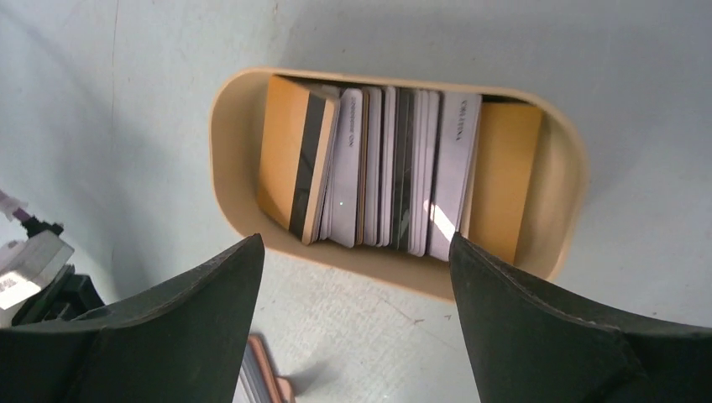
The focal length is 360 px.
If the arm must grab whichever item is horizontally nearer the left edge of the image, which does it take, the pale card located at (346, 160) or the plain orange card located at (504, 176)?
the pale card

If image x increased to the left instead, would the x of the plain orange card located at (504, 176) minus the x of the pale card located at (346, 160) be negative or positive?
negative

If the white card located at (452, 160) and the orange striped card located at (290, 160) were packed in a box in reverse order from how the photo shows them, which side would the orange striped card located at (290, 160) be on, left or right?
right

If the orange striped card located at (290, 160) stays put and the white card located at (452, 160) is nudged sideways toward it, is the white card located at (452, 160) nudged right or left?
left

